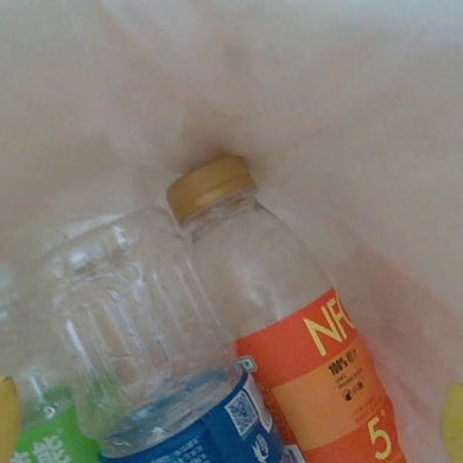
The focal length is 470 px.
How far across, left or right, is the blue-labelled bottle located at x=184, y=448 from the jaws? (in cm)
Left by 1.5 cm.
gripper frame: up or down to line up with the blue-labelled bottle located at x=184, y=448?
Down.
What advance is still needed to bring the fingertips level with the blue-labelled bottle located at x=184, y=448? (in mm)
41 mm.
